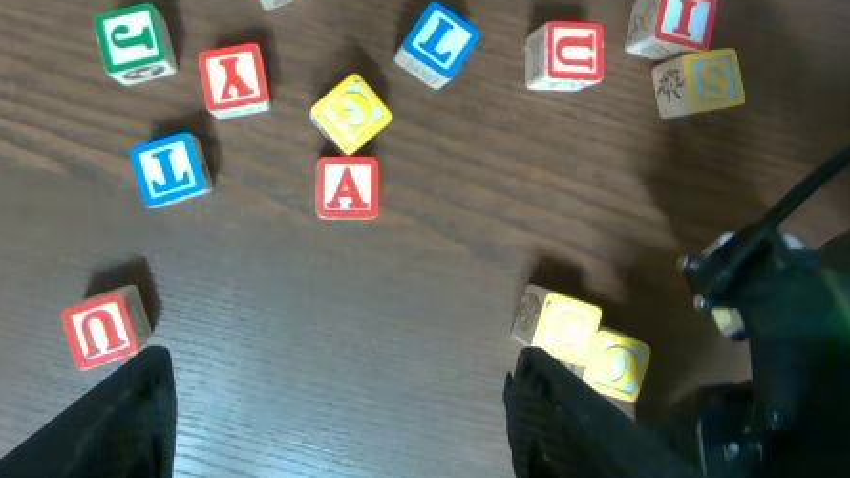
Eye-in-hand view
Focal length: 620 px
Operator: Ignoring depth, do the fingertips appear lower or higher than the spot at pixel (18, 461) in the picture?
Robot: Higher.
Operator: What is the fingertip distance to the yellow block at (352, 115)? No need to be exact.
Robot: 0.22m.
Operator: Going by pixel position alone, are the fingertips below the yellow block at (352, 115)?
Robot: Yes.
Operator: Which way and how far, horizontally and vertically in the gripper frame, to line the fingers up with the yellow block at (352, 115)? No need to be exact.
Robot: 0.01m right, then 0.04m down.
